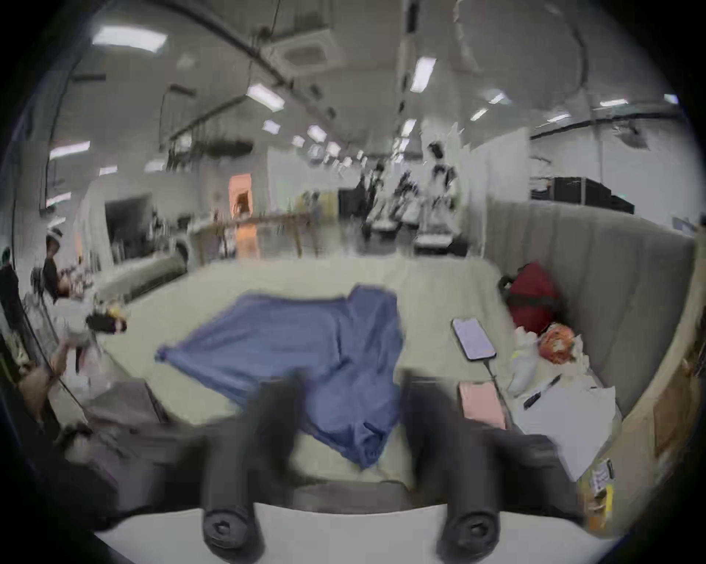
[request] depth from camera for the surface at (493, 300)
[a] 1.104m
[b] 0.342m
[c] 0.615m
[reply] [c] 0.615m
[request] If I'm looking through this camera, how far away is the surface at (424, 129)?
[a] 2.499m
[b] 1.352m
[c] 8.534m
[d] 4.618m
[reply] [d] 4.618m
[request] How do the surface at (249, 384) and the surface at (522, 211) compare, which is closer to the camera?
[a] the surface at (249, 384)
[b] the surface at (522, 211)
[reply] [a] the surface at (249, 384)
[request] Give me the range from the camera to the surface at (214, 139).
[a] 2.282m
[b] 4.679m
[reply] [b] 4.679m
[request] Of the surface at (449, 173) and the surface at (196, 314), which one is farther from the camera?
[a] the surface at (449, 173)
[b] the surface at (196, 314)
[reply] [a] the surface at (449, 173)
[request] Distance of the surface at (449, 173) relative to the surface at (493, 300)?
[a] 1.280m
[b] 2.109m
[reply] [b] 2.109m
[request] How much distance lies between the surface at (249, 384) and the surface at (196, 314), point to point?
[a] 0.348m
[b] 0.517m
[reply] [b] 0.517m
